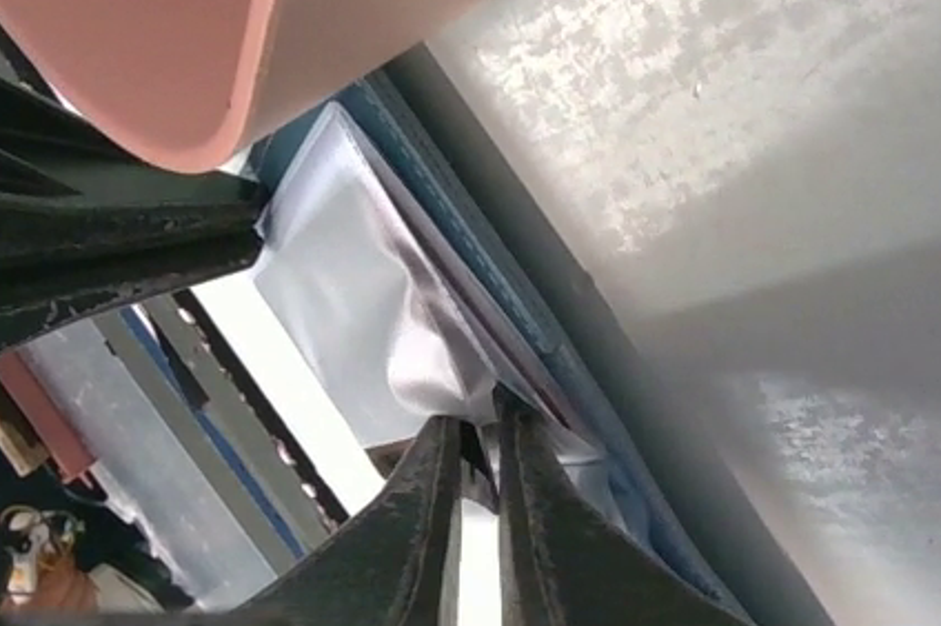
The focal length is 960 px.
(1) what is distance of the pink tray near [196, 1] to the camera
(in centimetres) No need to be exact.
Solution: 11cm.
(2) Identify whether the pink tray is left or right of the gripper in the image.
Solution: Left, no doubt.
